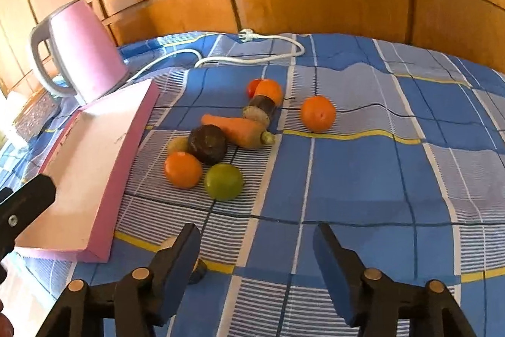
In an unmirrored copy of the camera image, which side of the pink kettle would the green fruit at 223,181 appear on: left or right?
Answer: Right.
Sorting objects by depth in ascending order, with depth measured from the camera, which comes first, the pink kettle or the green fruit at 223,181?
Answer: The green fruit.
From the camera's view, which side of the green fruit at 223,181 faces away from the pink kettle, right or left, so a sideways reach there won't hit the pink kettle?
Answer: Right.
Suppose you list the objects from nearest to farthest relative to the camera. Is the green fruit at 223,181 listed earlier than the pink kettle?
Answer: Yes.
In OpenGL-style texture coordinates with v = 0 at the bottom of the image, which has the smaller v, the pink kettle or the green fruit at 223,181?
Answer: The green fruit.
